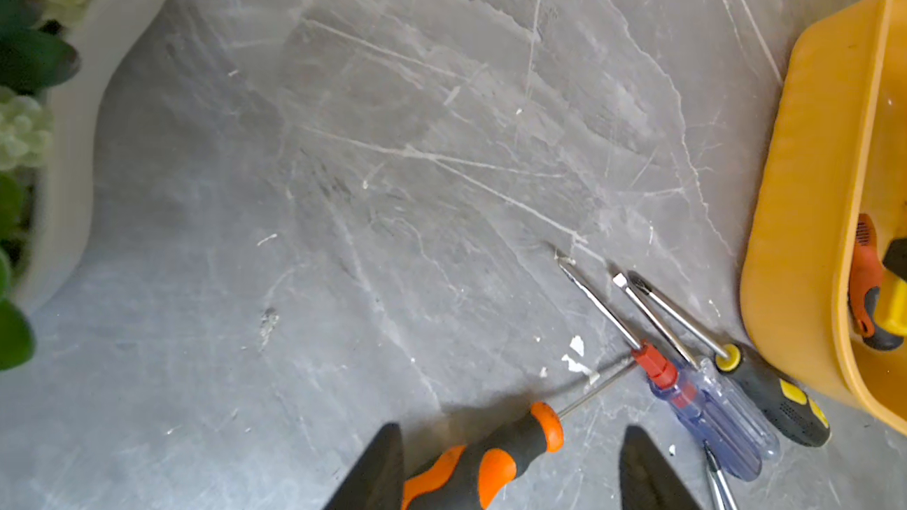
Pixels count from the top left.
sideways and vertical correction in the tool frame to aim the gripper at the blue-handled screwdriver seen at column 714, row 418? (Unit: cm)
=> 10.8 centimeters to the right; 12.2 centimeters down
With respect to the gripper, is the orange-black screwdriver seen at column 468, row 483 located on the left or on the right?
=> left
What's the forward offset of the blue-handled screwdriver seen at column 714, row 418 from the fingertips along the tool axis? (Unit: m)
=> 0.104 meters
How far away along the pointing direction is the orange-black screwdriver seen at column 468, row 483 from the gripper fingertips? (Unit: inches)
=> 1.8 inches
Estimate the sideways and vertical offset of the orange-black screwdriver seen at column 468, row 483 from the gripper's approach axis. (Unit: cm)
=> 1.4 centimeters to the left; 8.2 centimeters down
